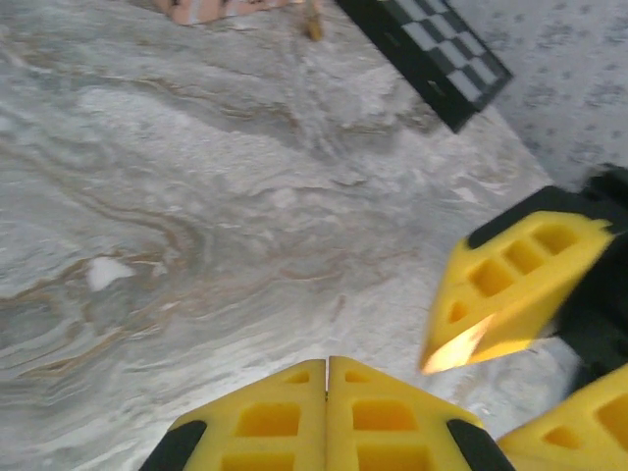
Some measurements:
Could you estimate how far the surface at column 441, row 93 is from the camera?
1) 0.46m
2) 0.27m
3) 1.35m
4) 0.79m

1) 0.46m

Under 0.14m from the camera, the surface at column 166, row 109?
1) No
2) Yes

1) No

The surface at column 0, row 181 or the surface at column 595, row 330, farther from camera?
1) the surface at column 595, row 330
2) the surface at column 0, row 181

2) the surface at column 0, row 181

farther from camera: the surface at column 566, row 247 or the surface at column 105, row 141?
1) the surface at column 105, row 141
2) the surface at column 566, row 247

1) the surface at column 105, row 141

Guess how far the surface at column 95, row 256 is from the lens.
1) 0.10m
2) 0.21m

2) 0.21m

